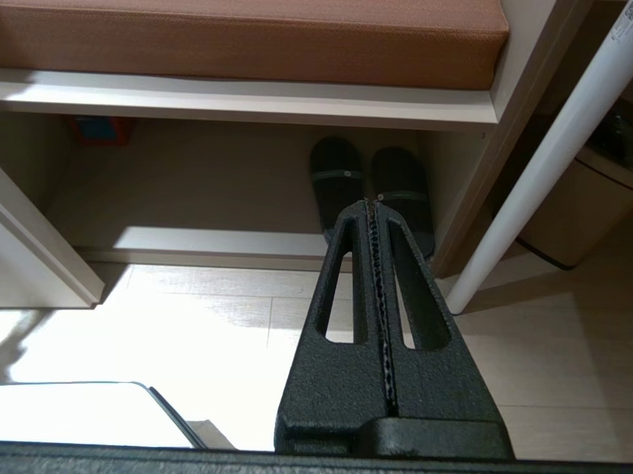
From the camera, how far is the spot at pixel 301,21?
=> Approx. 48.6 centimetres
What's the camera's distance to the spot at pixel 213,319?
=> Approx. 83.0 centimetres
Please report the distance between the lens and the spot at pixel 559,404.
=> Approx. 75.6 centimetres
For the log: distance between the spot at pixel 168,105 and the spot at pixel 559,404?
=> Approx. 81.5 centimetres
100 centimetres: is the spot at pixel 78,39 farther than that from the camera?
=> No
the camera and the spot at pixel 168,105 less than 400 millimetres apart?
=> No
